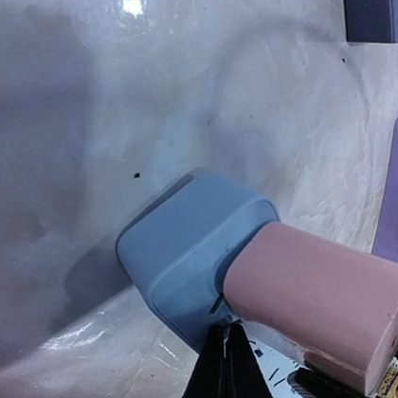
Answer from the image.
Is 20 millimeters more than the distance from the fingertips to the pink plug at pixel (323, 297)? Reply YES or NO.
NO

